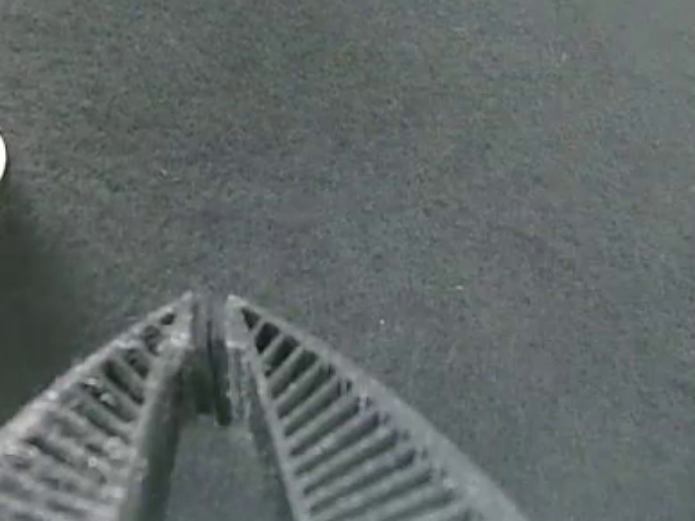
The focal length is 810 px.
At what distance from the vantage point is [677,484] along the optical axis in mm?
204

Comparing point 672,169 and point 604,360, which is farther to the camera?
point 672,169

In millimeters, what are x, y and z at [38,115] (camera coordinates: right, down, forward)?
(-87, -41, 222)

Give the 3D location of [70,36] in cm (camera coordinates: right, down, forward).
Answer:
(-8.4, -6.8, 24.1)

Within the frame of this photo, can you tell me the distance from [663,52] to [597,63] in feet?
0.091

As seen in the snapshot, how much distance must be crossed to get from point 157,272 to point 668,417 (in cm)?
13.3

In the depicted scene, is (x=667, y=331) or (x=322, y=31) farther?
(x=322, y=31)

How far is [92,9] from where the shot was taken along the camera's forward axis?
248 mm

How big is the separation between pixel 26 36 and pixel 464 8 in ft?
0.481

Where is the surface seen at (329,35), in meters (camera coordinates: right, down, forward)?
(-0.006, -0.074, 0.263)

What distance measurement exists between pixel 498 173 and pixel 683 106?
7.7cm

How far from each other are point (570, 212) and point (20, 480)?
7.28 inches

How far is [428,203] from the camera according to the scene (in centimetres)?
23.4

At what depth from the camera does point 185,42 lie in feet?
0.816

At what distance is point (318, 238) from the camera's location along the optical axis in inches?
8.66

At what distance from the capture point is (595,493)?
19.8 cm

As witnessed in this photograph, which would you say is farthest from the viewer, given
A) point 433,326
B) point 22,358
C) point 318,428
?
point 433,326

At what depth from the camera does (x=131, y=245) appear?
0.207 meters

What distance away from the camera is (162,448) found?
0.110 metres

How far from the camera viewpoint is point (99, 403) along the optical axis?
10.9 centimetres

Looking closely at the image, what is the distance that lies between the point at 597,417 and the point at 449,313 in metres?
0.043

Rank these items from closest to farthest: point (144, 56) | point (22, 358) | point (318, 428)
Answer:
point (318, 428) < point (22, 358) < point (144, 56)

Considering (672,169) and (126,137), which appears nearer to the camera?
(126,137)
